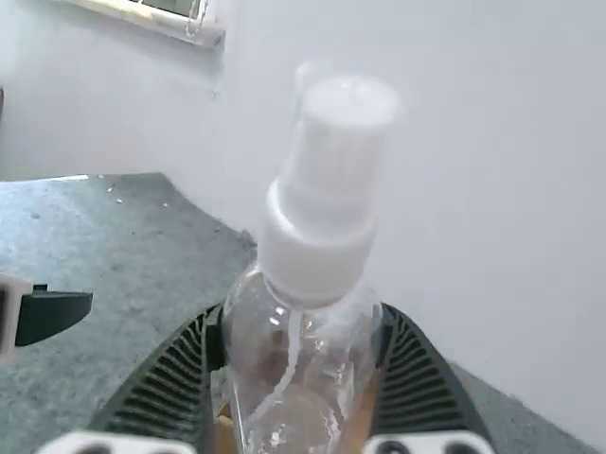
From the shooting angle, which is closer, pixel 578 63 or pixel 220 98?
pixel 578 63

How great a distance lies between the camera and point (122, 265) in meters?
0.49

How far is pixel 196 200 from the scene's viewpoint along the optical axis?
0.73 metres

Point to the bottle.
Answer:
(317, 246)

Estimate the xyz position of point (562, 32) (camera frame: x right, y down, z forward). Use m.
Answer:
(0.249, -0.181, 0.405)

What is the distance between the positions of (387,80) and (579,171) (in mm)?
228

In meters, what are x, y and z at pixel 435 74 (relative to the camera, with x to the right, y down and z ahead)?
(0.153, -0.169, 0.486)

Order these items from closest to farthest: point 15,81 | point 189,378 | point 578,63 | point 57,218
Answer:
point 189,378
point 578,63
point 57,218
point 15,81

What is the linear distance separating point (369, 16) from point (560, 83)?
22.2cm

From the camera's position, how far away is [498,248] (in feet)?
1.59

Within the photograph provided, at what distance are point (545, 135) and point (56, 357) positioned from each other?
1.607 feet

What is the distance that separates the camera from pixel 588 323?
1.463 feet

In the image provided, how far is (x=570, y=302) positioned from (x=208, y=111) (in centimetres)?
54.3

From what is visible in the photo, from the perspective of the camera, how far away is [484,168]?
0.47 meters

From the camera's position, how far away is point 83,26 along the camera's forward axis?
0.80 meters

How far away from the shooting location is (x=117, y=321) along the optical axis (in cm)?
40.3

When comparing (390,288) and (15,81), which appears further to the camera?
(15,81)

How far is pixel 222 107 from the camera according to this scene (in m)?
0.65
